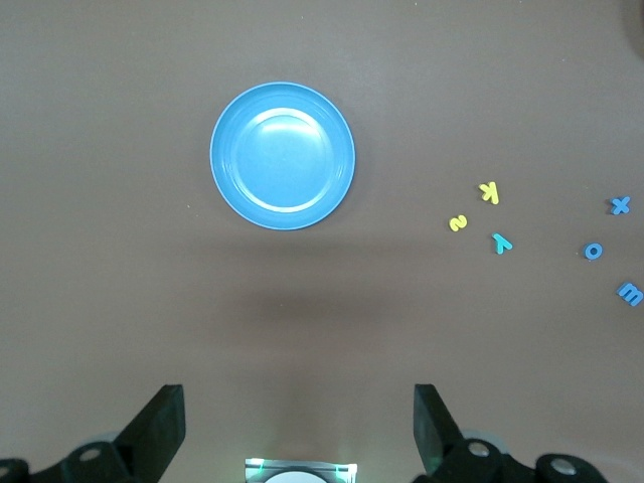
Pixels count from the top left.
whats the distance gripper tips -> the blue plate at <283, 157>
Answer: 43.2 cm
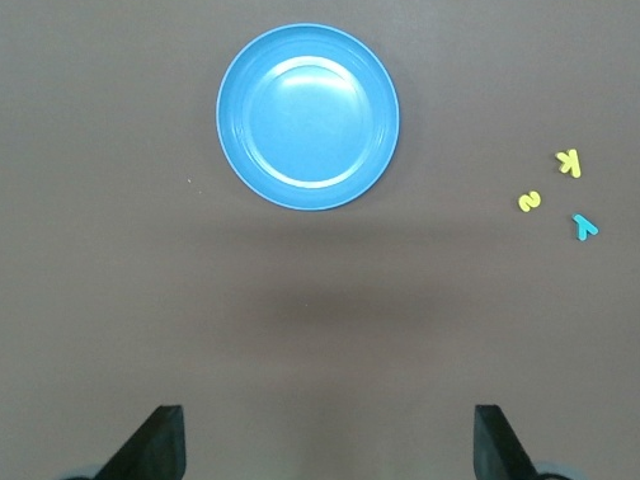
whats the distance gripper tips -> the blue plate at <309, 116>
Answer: 43.2 cm
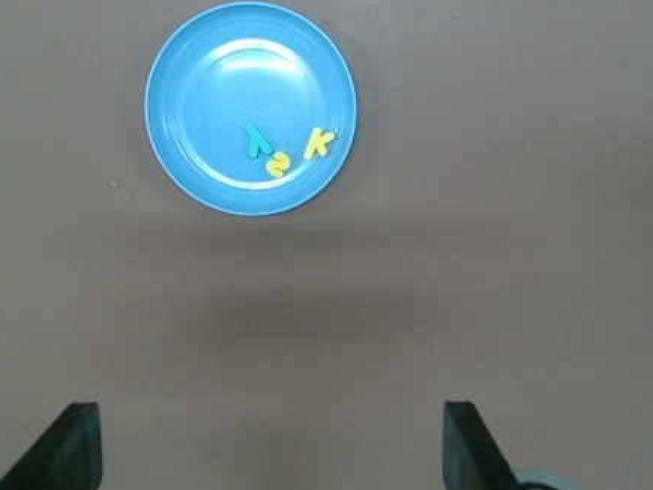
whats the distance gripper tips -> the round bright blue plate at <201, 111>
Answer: 43.2 cm
